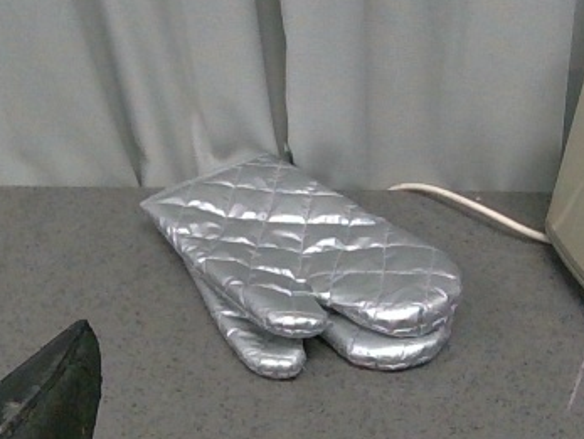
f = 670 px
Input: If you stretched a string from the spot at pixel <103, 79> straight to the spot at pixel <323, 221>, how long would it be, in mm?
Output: 246 mm
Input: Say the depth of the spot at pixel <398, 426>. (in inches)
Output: 17.0 in
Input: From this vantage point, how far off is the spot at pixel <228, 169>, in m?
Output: 0.640 m
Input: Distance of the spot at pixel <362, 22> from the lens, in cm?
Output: 57.9 cm
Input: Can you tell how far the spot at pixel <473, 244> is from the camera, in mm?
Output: 600 mm
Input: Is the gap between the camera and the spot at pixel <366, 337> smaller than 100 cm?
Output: Yes
